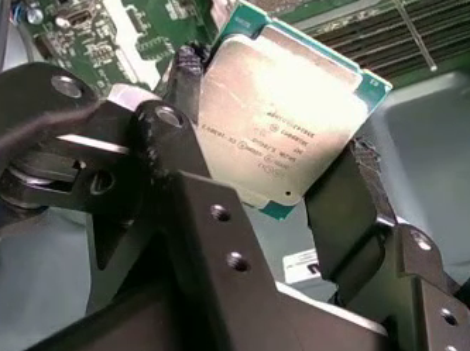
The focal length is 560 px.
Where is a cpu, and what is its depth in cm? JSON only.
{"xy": [285, 116], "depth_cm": 14.4}
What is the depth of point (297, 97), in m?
0.14
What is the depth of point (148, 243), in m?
0.09
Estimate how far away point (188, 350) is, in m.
0.07
